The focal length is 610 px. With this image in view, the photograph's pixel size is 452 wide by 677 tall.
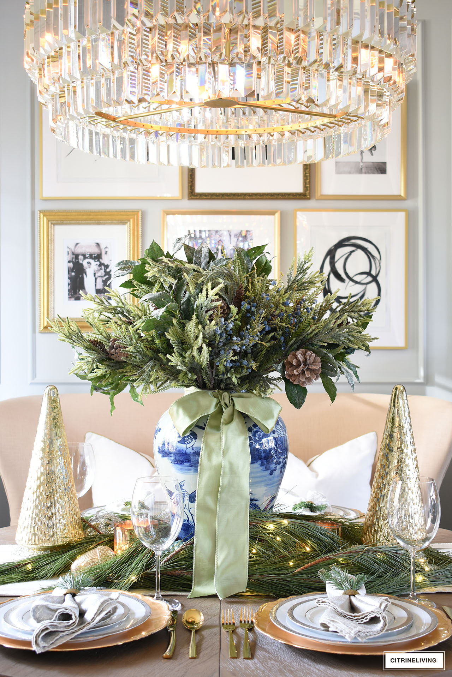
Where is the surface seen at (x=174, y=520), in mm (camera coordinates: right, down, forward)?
(-76, 267, 886)

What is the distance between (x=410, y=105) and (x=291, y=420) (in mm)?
1475

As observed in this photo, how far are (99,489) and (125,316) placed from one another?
1229mm

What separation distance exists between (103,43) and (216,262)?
420 mm

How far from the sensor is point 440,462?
2.23m

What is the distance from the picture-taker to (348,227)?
8.68 feet

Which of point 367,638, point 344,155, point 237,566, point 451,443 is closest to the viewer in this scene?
point 367,638

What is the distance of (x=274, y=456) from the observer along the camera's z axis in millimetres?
1097

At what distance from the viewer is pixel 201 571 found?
971 mm

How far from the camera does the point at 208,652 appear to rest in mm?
763

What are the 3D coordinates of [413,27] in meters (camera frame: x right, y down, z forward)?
(0.35, -0.58, 1.14)

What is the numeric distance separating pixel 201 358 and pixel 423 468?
1.53 metres

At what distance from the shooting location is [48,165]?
8.70ft

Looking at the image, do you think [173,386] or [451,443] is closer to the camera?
[173,386]

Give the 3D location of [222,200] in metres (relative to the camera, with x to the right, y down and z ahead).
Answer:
(-0.01, -0.61, 2.65)

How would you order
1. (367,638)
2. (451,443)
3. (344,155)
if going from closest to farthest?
(367,638), (344,155), (451,443)

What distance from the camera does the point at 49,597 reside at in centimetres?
79

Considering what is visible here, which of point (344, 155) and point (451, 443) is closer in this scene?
point (344, 155)

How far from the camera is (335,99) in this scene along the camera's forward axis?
3.67ft

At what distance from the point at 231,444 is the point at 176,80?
66 centimetres

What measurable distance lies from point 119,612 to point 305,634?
0.25 m

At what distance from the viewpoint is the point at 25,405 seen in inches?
95.2
